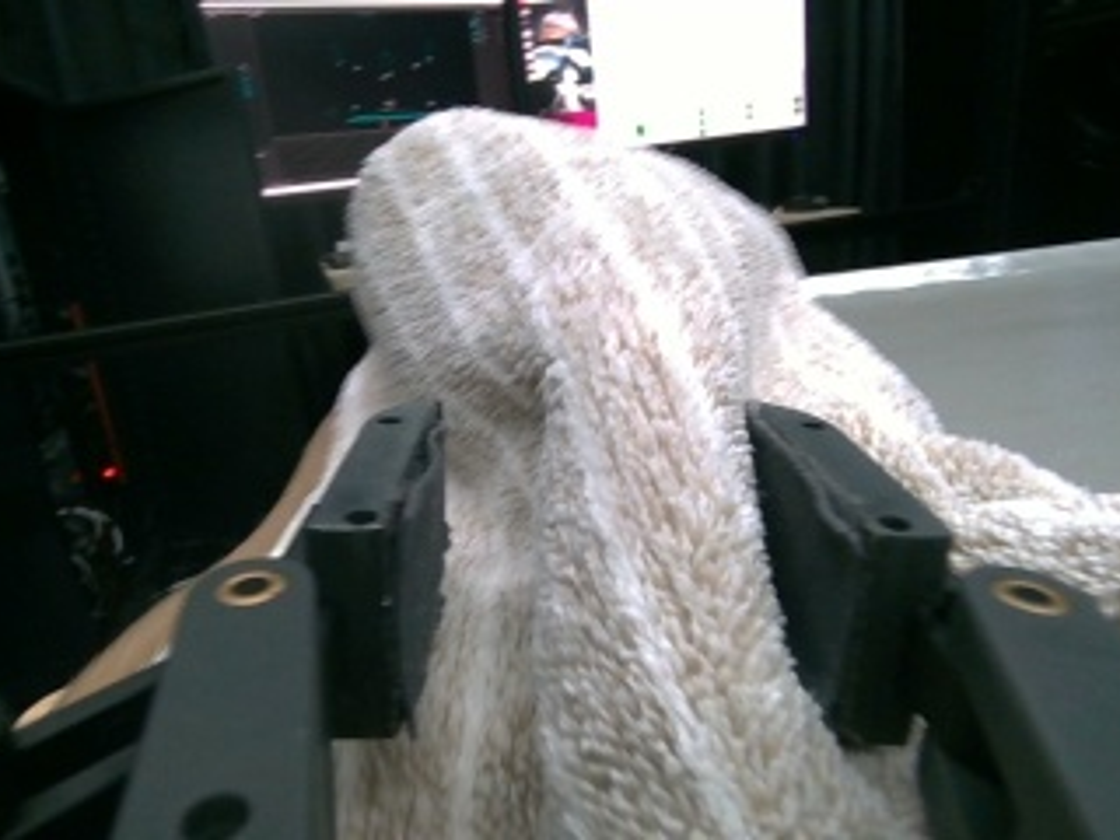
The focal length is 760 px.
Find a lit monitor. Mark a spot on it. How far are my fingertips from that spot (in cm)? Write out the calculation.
Where the fingertips would meet: pixel (583, 472), depth ≈ 11.4 cm
Lit monitor: pixel (687, 57), depth ≈ 159.5 cm
Ahead = object depth − fingertip depth = 159.5 − 11.4 = 148.1 cm
Right of the fingertips ≈ 34.5 cm
Down from the fingertips ≈ -77.5 cm
Straight-line distance = √(ahead² + right² + down²) = √(148.1² + 34.5² + (-77.5)²) = 170.7 cm
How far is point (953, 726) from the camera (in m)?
0.068
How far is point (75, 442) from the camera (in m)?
1.698
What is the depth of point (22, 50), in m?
1.601
